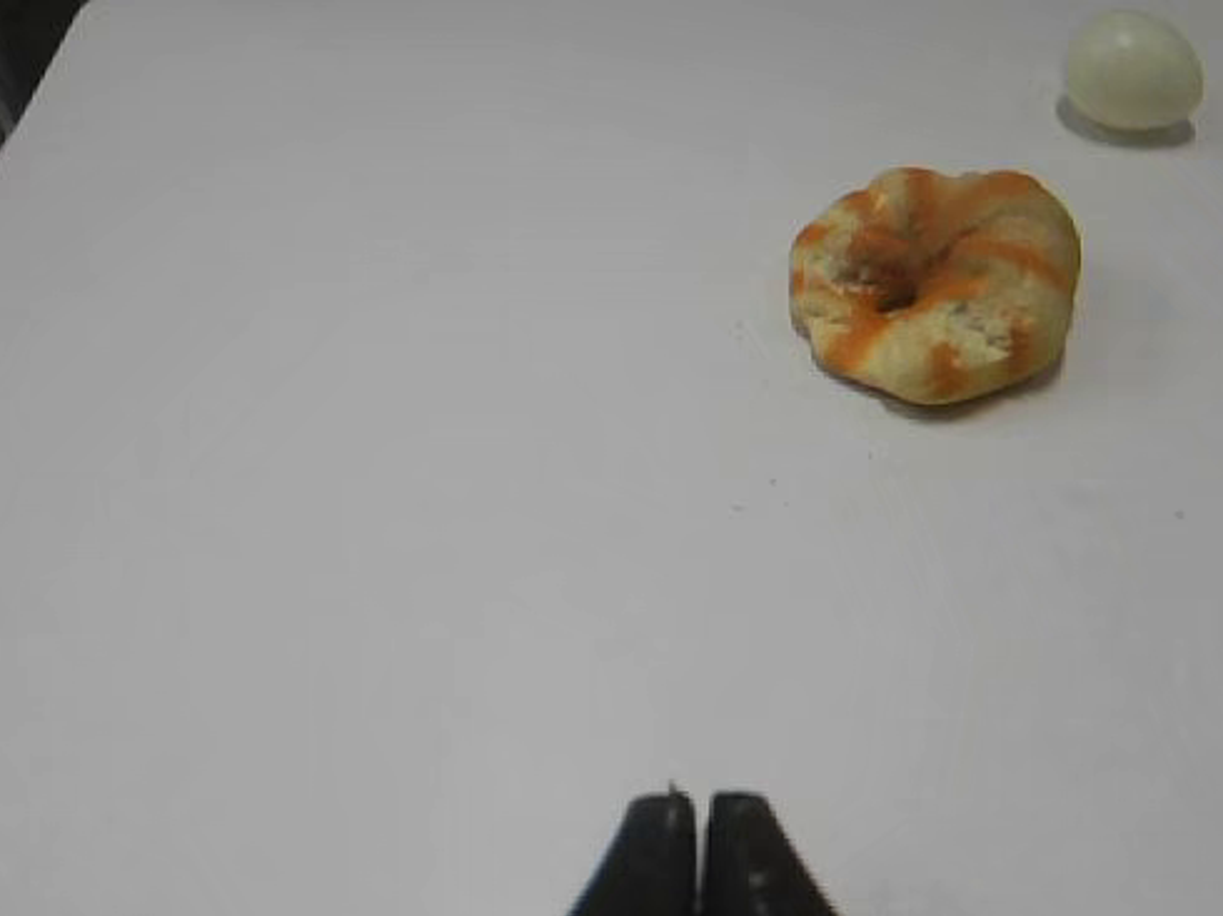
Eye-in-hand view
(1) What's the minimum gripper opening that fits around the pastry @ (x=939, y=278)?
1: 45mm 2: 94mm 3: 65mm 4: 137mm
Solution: 2: 94mm
